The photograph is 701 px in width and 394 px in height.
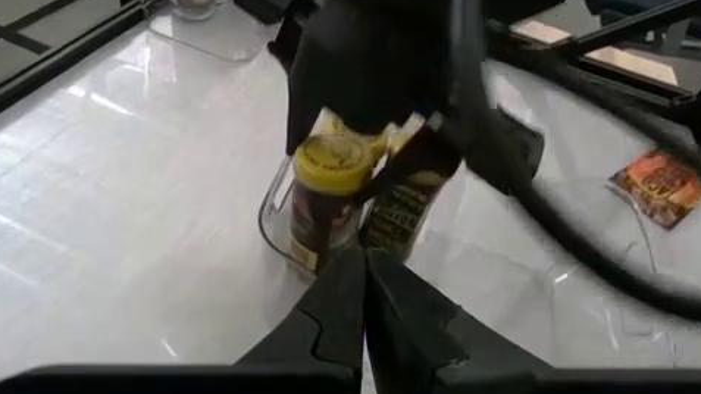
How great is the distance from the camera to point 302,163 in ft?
0.953

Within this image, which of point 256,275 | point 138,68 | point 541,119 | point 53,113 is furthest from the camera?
point 541,119

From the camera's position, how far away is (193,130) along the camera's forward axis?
0.470 m

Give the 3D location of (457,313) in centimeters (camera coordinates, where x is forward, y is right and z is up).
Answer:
(7.4, 1.6, -1.8)

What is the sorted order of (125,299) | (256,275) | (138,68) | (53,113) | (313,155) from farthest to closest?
(138,68) > (53,113) > (256,275) > (125,299) > (313,155)

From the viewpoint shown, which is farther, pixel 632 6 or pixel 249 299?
pixel 632 6

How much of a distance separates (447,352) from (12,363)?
33.8cm

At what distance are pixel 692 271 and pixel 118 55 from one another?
2.117 ft

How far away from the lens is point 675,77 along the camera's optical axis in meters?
0.755

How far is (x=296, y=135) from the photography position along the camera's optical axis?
286mm

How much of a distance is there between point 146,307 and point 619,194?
49.5 centimetres

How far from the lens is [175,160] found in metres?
0.438

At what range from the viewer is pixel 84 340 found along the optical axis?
0.314 meters

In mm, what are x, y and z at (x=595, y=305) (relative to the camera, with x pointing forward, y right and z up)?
(429, 214, -94)

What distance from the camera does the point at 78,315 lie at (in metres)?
0.323

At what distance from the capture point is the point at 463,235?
0.451 meters

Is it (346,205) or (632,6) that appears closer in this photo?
(346,205)

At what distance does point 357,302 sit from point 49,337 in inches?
12.55

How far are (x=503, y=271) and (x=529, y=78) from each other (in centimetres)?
35.4

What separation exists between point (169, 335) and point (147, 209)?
11.9 centimetres

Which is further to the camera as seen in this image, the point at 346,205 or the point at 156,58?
the point at 156,58

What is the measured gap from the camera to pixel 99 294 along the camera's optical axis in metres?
0.337

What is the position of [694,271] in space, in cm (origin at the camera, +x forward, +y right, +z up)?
(48.3, 33.6, -7.3)
